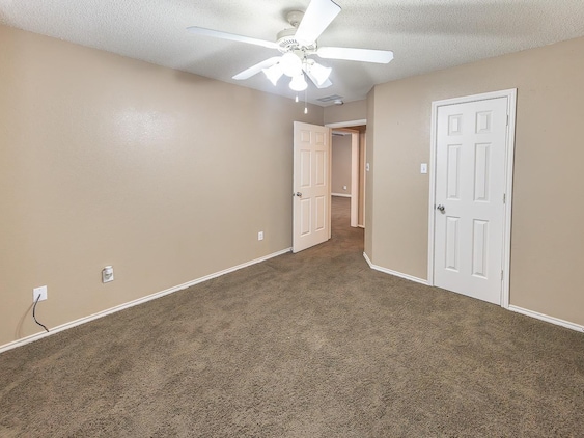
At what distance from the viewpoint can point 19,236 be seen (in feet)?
7.87

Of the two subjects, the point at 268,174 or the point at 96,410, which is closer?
the point at 96,410

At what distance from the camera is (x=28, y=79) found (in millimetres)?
2376

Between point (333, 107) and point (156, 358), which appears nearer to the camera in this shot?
point (156, 358)

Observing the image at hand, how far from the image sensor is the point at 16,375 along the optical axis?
207 cm

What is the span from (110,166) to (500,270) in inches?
146

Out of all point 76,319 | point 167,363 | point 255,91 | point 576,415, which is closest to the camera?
point 576,415

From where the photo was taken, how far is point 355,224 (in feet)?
22.2

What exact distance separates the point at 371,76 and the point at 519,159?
1671mm

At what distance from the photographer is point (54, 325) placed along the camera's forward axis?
8.54 ft

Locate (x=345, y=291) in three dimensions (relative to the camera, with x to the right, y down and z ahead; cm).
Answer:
(58, 77, 339)

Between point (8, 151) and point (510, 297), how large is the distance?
169 inches

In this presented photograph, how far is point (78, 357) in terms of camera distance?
2256 millimetres

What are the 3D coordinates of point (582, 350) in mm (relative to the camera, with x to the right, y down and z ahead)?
(2078, 939, 2236)

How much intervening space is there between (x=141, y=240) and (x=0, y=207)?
3.52 feet

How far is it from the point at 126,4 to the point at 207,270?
2.64m

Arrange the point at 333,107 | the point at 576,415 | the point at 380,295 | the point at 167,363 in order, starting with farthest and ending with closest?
1. the point at 333,107
2. the point at 380,295
3. the point at 167,363
4. the point at 576,415

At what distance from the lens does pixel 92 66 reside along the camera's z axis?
2.68 meters

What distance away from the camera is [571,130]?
2.48 meters

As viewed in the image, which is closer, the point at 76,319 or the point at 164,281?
the point at 76,319

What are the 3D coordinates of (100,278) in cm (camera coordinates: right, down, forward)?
(-171, 53, 286)

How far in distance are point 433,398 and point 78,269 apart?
2.84m

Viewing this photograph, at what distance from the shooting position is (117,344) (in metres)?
2.42
